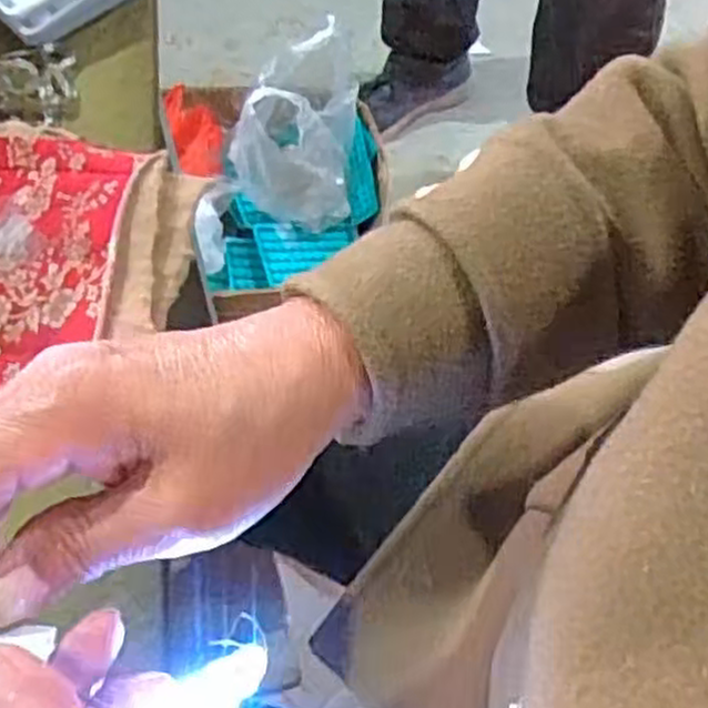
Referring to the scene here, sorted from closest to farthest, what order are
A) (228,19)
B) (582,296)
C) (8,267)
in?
1. (582,296)
2. (8,267)
3. (228,19)

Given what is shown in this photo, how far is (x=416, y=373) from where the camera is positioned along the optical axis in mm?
262

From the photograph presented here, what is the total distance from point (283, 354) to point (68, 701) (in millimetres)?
104

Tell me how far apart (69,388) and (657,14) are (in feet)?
3.247

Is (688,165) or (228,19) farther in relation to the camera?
(228,19)

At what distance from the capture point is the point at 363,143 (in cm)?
99.0

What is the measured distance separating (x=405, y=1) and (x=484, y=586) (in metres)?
1.009

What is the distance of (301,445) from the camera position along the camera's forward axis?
0.810ft

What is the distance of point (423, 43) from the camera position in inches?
49.81

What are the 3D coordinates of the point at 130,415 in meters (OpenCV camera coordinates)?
(-0.059, 0.016, 0.223)

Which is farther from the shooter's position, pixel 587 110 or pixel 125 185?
pixel 125 185

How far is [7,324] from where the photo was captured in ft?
1.270

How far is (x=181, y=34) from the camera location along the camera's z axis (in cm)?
143.9

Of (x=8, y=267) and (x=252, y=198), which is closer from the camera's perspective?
(x=8, y=267)

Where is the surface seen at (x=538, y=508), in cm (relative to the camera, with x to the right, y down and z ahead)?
(8.5, 7.1, 39.6)

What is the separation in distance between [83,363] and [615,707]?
0.154m

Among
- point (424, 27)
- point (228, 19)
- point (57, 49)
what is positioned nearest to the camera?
point (57, 49)

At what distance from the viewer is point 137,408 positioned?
224 millimetres

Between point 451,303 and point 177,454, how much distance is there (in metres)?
0.095

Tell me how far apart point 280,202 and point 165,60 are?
0.654 metres

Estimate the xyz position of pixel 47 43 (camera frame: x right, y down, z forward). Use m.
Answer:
(-0.177, -0.179, 0.477)

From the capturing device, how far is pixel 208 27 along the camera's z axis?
1473mm

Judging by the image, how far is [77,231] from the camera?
16.06 inches
